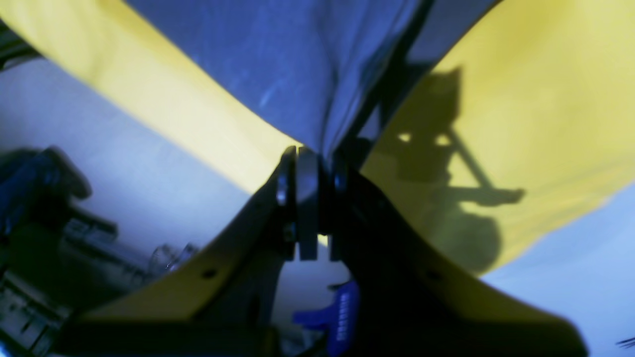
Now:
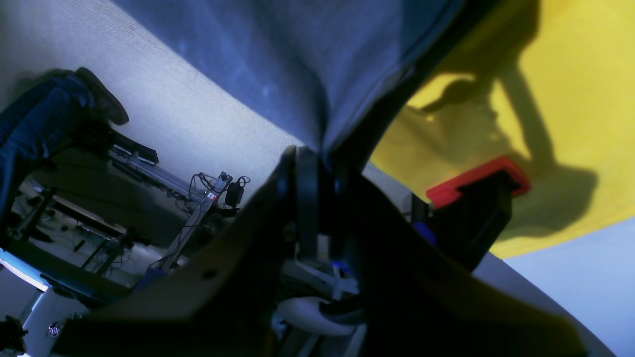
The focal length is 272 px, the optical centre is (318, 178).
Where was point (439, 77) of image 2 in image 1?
hidden
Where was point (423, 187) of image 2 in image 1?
hidden
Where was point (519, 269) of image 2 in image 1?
hidden
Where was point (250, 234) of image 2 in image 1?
on the gripper
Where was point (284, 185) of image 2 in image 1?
on the gripper
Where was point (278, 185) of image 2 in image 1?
on the gripper
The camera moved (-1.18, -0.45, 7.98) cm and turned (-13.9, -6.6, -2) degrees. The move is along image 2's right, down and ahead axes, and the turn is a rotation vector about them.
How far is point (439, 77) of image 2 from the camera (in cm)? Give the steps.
In image 1: hidden, so can't triangulate
Depth by eye ≈ 12.8 cm
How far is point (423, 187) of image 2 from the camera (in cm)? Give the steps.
In image 1: hidden, so can't triangulate
Depth by eye ≈ 19.1 cm
